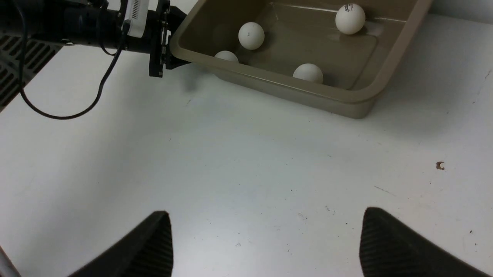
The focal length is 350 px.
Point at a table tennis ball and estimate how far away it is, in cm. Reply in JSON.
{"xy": [349, 16], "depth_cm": 48.2}
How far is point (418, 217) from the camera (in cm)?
36.3
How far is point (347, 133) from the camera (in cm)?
43.8
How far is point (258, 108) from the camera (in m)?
0.506
